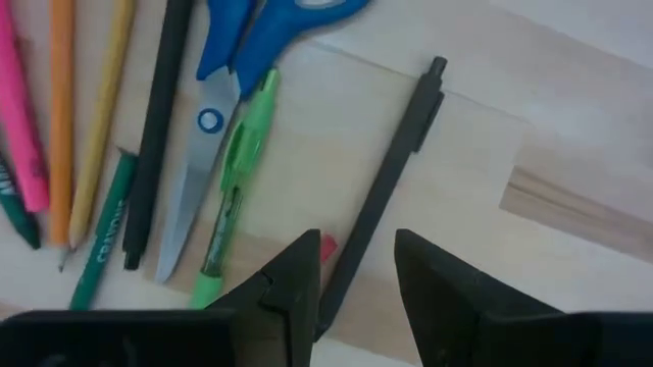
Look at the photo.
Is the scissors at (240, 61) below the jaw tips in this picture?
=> No.
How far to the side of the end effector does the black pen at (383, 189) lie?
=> It comes to 1.6 cm right.
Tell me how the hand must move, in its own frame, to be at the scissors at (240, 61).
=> Go 4.8 cm left, 5.6 cm up and 5.6 cm forward.
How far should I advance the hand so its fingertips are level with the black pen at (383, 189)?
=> Approx. 4.9 cm.
